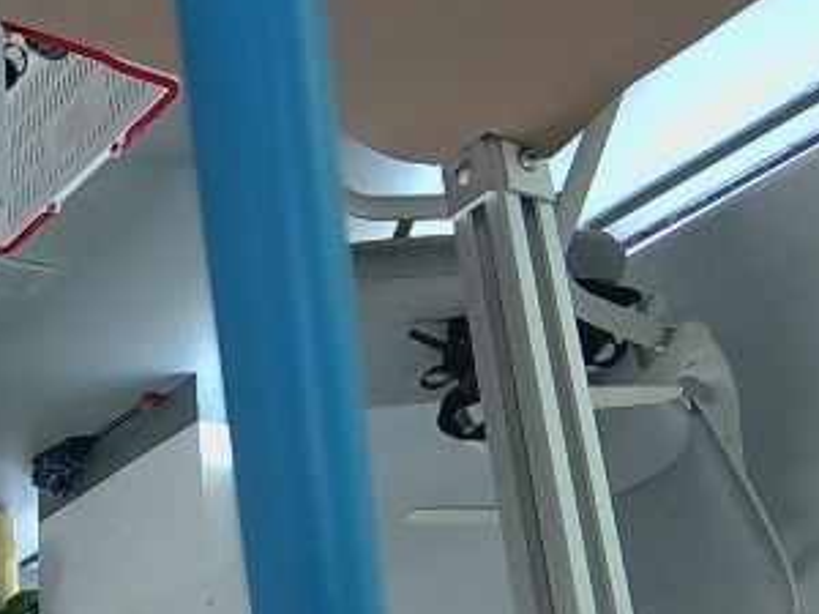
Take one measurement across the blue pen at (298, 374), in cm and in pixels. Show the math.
Physical size ≈ 1.2 cm
Endpoints: (224, 382), (358, 369)
Size in pixels = √((358 − 224)² + (382 − 369)²) = 135 px
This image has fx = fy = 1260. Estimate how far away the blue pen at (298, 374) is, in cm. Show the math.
Depth = focal length × physical size ÷ size in pixels = 1260 × 1.2 ÷ 135 = 11.2 cm
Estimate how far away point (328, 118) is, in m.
0.11
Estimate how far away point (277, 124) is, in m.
0.11
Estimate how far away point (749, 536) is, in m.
1.61
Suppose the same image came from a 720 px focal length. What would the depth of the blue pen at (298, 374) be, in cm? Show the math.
Depth = focal length × physical size ÷ size in pixels = 720 × 1.2 ÷ 135 = 6.4 cm
